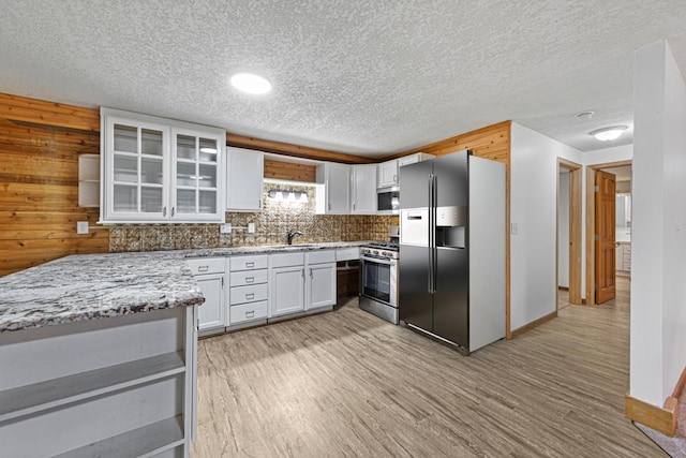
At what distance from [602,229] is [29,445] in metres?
6.12

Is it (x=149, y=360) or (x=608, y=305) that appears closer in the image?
(x=149, y=360)

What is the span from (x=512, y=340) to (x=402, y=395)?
1.70m

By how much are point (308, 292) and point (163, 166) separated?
2.21 metres

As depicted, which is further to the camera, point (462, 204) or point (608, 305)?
point (608, 305)

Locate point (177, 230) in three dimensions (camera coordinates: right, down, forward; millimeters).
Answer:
(-1980, 13, 3350)

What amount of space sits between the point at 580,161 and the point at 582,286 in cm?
193

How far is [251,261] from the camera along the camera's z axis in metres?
3.32

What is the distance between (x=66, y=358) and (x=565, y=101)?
3827mm

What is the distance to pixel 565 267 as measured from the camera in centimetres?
516

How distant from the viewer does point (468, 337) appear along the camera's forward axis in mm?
2670

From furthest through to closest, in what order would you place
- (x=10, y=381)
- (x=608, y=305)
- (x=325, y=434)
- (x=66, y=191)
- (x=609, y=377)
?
(x=608, y=305)
(x=66, y=191)
(x=609, y=377)
(x=325, y=434)
(x=10, y=381)

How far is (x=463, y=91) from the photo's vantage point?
236 centimetres

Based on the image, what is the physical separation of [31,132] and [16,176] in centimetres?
44

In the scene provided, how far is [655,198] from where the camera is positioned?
1717 millimetres

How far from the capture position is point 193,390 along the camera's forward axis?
4.02 ft

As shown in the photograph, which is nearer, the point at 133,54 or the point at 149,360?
the point at 149,360

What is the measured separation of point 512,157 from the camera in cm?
304

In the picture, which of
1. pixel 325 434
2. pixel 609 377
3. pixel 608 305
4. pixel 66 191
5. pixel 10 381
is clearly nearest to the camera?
pixel 10 381

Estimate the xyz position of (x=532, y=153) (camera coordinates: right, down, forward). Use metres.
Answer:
(2.23, -0.88, 3.30)

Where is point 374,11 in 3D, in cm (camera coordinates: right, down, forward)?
(16, -113, 146)

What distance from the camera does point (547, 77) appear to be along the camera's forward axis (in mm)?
2137

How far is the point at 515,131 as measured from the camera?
305 centimetres
